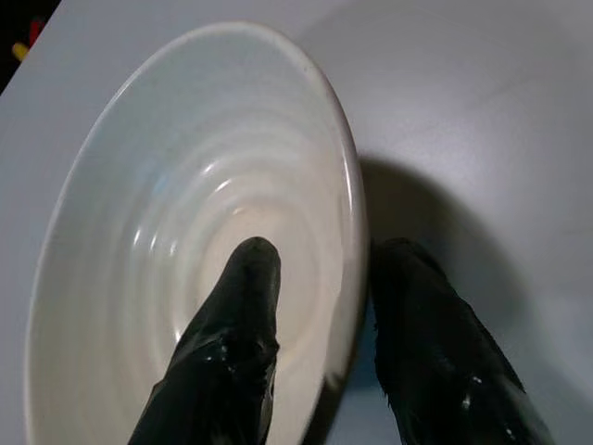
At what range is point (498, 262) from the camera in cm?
10.2

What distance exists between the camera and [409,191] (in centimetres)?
12.5

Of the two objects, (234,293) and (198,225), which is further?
(198,225)

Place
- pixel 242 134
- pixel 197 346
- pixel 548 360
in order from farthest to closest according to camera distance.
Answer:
pixel 242 134
pixel 548 360
pixel 197 346

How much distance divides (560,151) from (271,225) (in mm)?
93

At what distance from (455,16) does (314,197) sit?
78 millimetres

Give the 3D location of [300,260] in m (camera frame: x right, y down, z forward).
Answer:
(0.002, 0.014, 0.129)

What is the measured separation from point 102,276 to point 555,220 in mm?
178

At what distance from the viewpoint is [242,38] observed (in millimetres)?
111

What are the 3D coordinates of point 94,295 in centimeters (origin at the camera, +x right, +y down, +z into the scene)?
(-9.3, 3.5, 17.2)

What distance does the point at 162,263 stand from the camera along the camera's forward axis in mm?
175

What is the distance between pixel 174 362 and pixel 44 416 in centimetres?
12.0

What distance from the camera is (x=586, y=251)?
0.299ft

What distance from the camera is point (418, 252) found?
80 mm

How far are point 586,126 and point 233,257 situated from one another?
0.319 ft

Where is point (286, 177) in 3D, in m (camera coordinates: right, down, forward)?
(-0.003, -0.015, 0.139)

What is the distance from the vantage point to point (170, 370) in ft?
0.21

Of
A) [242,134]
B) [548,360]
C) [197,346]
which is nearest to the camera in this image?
[197,346]

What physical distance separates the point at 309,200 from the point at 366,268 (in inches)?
2.21

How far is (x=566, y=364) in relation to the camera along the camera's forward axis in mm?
88

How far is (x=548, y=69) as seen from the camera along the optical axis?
0.11 meters

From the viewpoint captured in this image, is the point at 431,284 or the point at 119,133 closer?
the point at 431,284
